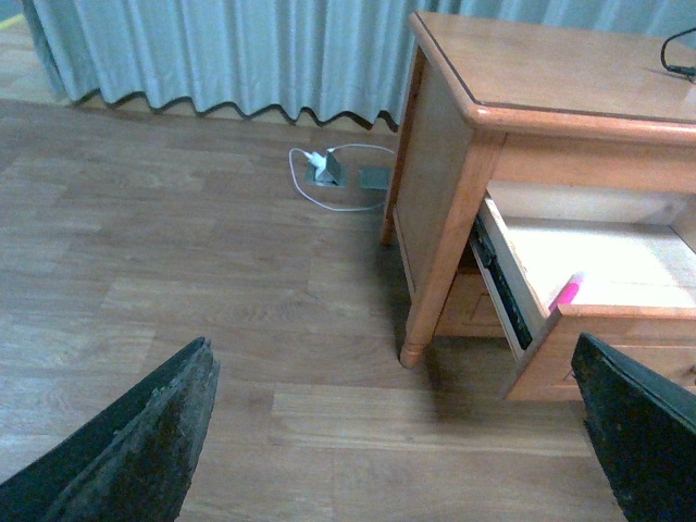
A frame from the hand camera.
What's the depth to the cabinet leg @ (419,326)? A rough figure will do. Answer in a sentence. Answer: Its depth is about 72 cm.
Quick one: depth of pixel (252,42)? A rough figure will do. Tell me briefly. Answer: 134 cm from the camera.
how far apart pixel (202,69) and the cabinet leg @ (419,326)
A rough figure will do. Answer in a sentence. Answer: The distance is about 114 cm.
